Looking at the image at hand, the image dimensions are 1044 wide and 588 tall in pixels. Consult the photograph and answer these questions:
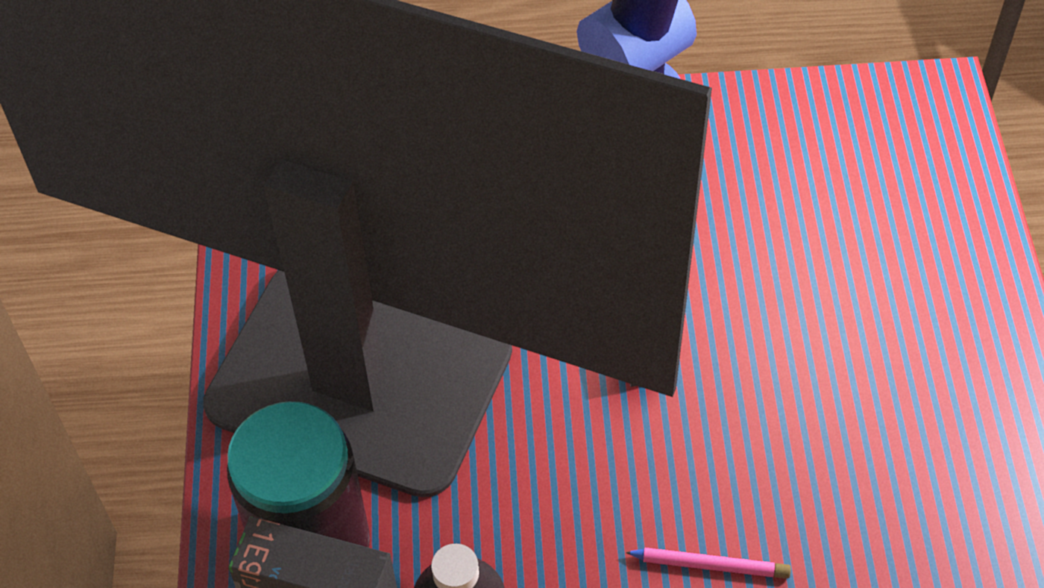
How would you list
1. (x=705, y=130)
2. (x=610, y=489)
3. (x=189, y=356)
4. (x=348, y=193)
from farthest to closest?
1. (x=189, y=356)
2. (x=610, y=489)
3. (x=348, y=193)
4. (x=705, y=130)

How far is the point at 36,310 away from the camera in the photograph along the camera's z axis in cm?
246.3

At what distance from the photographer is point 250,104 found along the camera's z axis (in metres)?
1.084

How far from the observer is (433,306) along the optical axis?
3.946 ft

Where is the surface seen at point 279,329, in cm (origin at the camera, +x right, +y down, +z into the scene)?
(-20.3, 3.0, 136.4)

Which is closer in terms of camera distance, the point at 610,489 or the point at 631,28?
the point at 610,489

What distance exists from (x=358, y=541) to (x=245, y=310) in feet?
0.876

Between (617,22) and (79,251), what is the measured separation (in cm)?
139.0

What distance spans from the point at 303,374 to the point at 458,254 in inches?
10.33

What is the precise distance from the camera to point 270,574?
1.058 metres

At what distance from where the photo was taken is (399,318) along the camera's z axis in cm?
136.8

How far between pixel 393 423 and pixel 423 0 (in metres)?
1.624

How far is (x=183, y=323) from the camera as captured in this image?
2.445m

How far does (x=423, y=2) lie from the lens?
2.812 meters

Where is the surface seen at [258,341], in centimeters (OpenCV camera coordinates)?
(-21.9, 3.9, 135.8)

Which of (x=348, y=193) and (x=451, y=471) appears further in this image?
(x=451, y=471)

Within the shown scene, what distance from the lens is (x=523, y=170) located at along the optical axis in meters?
1.028

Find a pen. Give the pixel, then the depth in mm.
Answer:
(712, 563), 1238 mm
